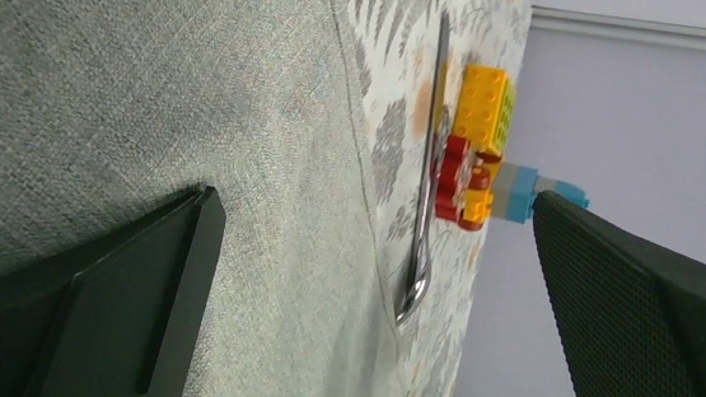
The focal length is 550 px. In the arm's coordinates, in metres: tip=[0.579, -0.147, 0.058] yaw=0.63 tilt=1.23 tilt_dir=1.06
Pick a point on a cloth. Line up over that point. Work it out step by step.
Cloth: at (97, 28)
Where the gripper would land: (235, 164)
Error right in the picture ≈ -0.038 m
Error up in the picture ≈ 0.052 m
Picture right, in the arm's axes = (cos(yaw), sin(yaw)) = (cos(0.63), sin(0.63)) = (0.808, 0.589)
Picture up, in the arm's axes = (-sin(yaw), cos(yaw)) = (-0.589, 0.808)
Move = error right * picture right + error up * picture up = -0.038 * (0.808, 0.589) + 0.052 * (-0.589, 0.808) = (-0.061, 0.020) m
Goal = tip + move = (0.579, -0.147) + (-0.061, 0.020) = (0.518, -0.127) m
Length of the move = sqrt((-0.061)^2 + 0.020^2) = 0.064 m
Lined up to begin with (within 0.02 m)? 0.064 >= 0.02, so no
